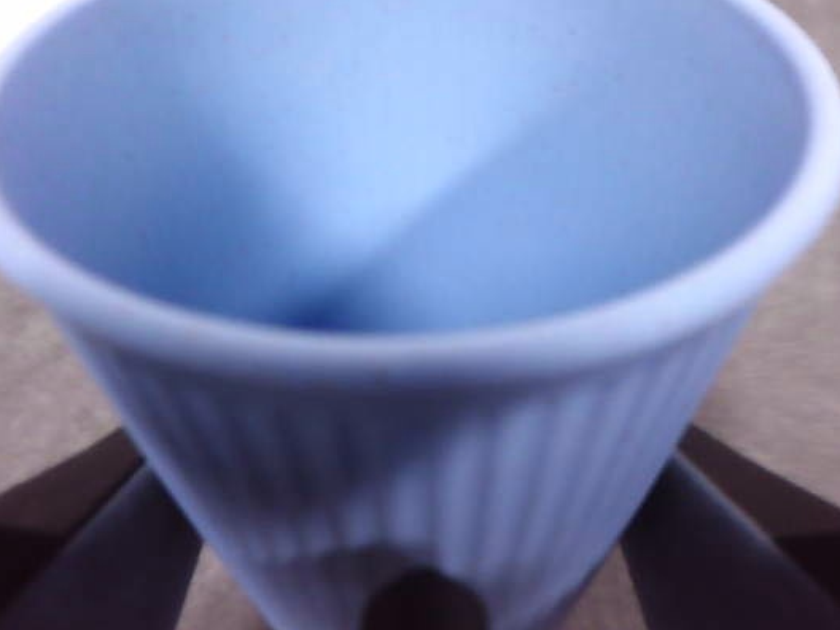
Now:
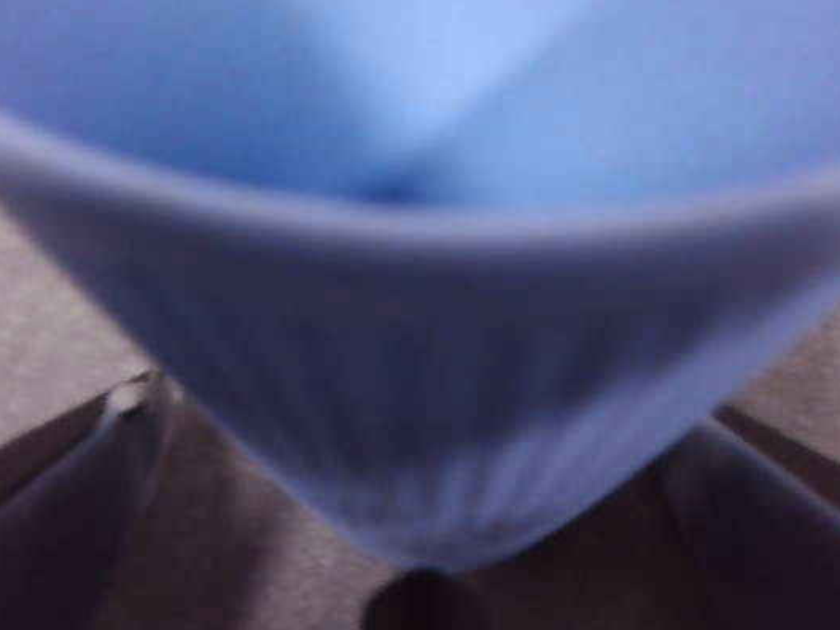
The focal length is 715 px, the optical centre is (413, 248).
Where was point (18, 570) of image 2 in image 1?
on the gripper
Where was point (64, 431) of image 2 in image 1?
on the gripper
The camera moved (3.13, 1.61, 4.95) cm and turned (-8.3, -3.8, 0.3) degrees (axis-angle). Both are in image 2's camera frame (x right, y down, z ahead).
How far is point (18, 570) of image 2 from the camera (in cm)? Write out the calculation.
Match in image 1: it moves with the camera, so can't triangulate
Depth by eye ≈ 7.9 cm
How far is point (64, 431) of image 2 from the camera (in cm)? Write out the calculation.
Match in image 1: it moves with the camera, so can't triangulate
Depth by eye ≈ 10.1 cm
